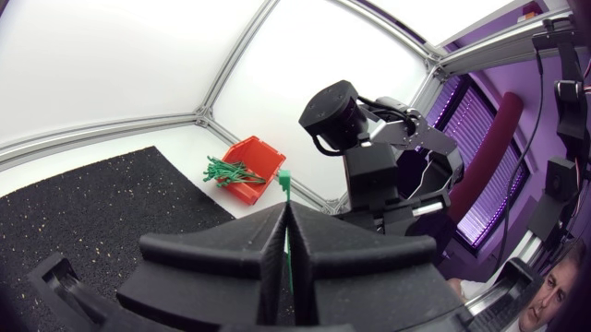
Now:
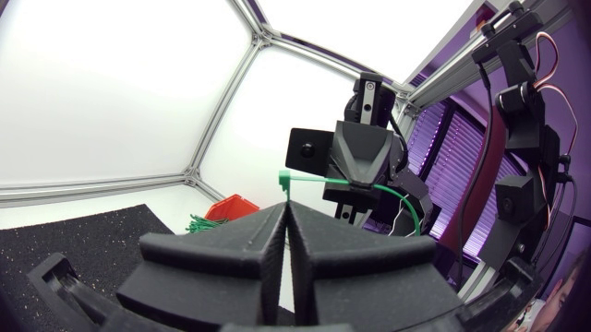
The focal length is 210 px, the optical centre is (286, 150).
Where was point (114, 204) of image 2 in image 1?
[119, 148]
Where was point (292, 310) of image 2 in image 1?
hidden
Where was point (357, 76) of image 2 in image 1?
[391, 29]
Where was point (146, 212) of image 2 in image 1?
[155, 155]
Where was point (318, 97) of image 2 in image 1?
[348, 43]
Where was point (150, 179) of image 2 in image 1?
[160, 119]
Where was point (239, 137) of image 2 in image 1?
[259, 77]
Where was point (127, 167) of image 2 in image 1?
[136, 106]
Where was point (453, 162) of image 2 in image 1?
[460, 136]
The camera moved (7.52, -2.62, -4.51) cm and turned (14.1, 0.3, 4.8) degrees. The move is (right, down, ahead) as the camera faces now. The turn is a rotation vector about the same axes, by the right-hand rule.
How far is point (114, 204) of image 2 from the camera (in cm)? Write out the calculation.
Same point in image 1: (119, 148)
Lens distortion: too large to triangulate
Depth by eye: about 45.6 cm
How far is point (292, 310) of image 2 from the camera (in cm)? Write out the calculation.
Same point in image 1: hidden, so can't triangulate
Depth by eye: about 45.3 cm
